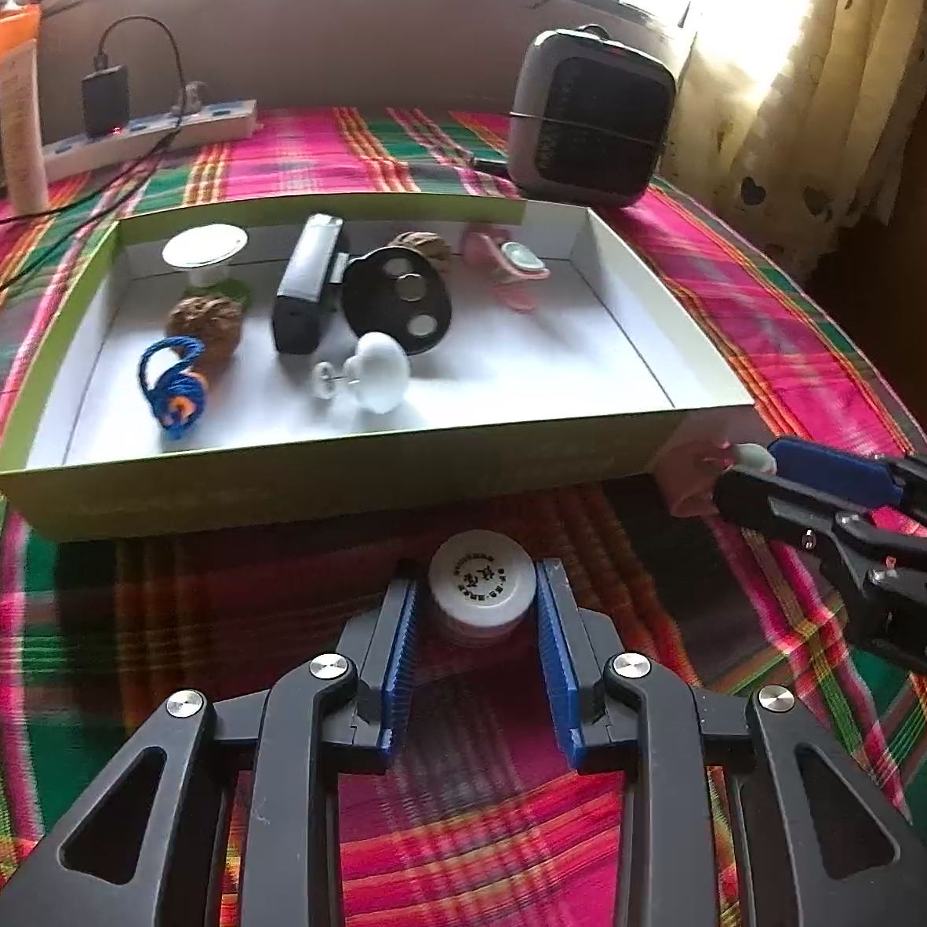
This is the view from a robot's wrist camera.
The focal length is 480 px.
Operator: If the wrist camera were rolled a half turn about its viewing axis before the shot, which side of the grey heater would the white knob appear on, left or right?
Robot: right
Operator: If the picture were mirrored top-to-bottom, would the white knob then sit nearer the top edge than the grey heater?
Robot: yes
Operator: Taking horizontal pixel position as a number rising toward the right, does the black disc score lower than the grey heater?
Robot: yes
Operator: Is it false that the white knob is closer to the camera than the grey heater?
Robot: no
